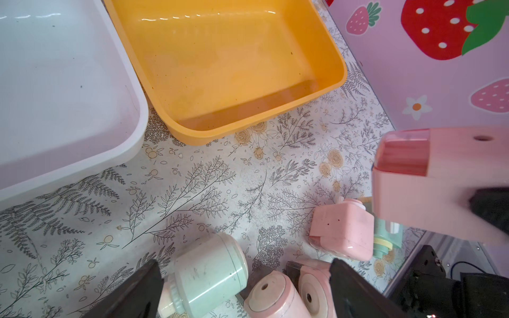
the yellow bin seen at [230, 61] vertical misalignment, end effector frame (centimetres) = up 9.7
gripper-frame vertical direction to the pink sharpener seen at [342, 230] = down
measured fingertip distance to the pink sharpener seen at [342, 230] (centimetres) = 19.4
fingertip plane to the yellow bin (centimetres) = 30.5
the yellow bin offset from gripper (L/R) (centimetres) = left 3.3
